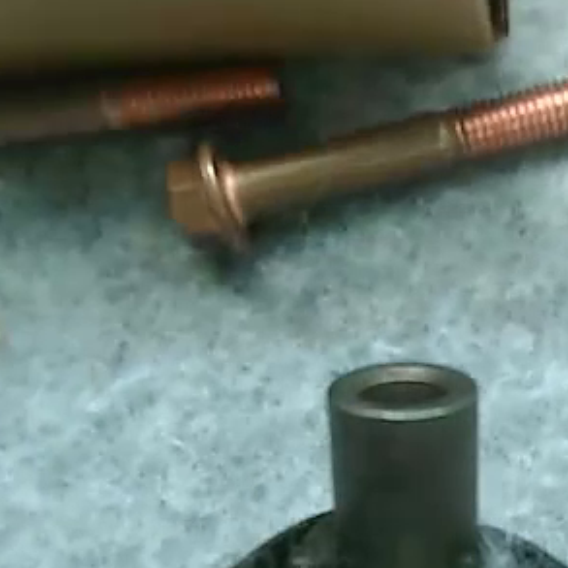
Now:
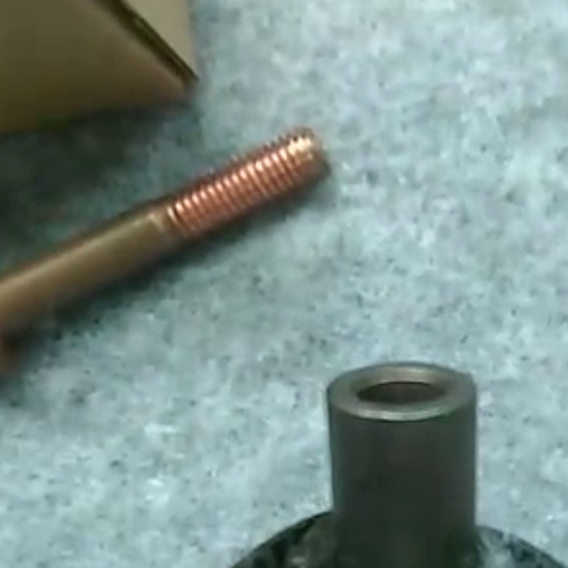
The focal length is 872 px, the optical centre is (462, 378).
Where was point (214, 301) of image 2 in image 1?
[469, 229]
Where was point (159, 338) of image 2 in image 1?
[405, 255]
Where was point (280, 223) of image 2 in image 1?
[553, 164]
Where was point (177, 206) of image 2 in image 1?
[466, 123]
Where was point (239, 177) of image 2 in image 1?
[535, 106]
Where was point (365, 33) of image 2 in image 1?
out of view
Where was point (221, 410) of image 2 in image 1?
[455, 341]
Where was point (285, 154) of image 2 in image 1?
out of view
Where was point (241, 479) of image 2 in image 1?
hidden
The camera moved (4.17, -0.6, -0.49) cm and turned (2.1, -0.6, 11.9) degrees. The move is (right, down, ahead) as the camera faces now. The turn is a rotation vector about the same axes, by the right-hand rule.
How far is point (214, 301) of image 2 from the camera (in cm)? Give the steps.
Match in image 1: (469, 229)
Lens distortion: small
With the camera's turn undone = (469, 229) rotated by (-2.1, 0.6, -11.9) degrees = (451, 262)
Shift in x = 451 - 214 = 237 px
Pixels from centre = 451 - 462 = -11 px
Depth = (focal length * move right - pixels from centre * move ahead) / shift = (872 * 4.17 - (-11) * (-0.49)) / 237 = (3636.24 - 5.39) / 237 = 3630.85 / 237 = 15.3 cm
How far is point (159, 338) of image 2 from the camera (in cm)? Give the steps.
Match in image 1: (405, 255)
Lens distortion: small
With the camera's turn undone = (405, 255) rotated by (-2.1, 0.6, -11.9) degrees = (394, 301)
Shift in x = 394 - 159 = 235 px
Pixels from centre = 394 - 462 = -68 px
Depth = (focal length * move right - pixels from centre * move ahead) / shift = (872 * 4.17 - (-68) * (-0.49)) / 235 = (3636.24 - 33.32) / 235 = 3602.92 / 235 = 15.3 cm
